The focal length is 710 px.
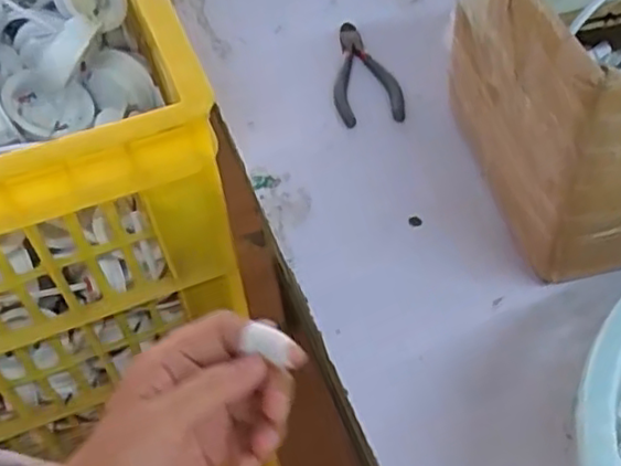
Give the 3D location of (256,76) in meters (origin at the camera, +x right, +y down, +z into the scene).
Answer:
(-0.045, -0.129, 0.595)

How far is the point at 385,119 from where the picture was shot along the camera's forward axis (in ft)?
1.788

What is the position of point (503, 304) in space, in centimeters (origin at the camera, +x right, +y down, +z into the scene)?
(11.8, 4.3, 42.9)

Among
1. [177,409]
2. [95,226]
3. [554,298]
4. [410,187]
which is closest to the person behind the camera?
[177,409]

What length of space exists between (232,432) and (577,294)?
0.221 m

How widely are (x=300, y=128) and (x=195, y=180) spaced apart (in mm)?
91

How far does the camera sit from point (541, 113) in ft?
1.234

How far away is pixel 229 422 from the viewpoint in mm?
357

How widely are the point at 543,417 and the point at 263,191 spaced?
243 millimetres

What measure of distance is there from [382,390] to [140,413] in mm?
142

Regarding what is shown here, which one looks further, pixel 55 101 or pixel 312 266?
pixel 55 101

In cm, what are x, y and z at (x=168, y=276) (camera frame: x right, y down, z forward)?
(-12.0, 3.7, 60.2)

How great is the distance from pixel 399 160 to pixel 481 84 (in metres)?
0.083

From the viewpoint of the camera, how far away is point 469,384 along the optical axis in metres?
0.396

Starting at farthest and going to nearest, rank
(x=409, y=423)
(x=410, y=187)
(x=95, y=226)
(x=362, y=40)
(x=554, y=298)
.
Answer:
(x=362, y=40), (x=95, y=226), (x=410, y=187), (x=554, y=298), (x=409, y=423)

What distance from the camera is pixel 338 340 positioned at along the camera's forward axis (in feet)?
1.390

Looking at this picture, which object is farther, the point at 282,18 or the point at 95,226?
the point at 282,18

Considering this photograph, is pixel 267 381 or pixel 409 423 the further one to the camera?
pixel 409 423

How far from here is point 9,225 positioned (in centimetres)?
48.1

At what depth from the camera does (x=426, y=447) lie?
374mm

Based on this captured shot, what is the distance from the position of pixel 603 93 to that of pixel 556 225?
3.56 inches

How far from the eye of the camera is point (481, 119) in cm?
47.7

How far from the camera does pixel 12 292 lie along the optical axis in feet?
1.807
